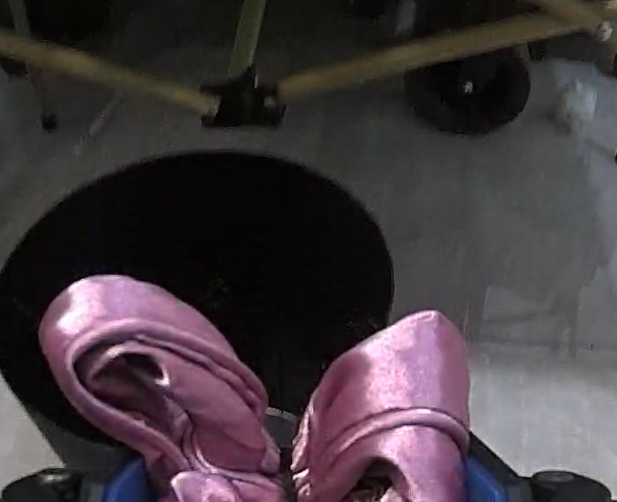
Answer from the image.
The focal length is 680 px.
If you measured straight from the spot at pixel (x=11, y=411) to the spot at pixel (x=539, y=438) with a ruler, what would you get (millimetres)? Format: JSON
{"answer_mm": 499}

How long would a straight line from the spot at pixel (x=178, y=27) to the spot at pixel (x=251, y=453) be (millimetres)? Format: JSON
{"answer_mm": 1159}

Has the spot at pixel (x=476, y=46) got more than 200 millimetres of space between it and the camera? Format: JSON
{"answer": true}

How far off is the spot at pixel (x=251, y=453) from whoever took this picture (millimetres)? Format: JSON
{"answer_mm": 120}

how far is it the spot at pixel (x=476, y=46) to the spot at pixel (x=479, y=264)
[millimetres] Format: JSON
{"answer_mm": 407}

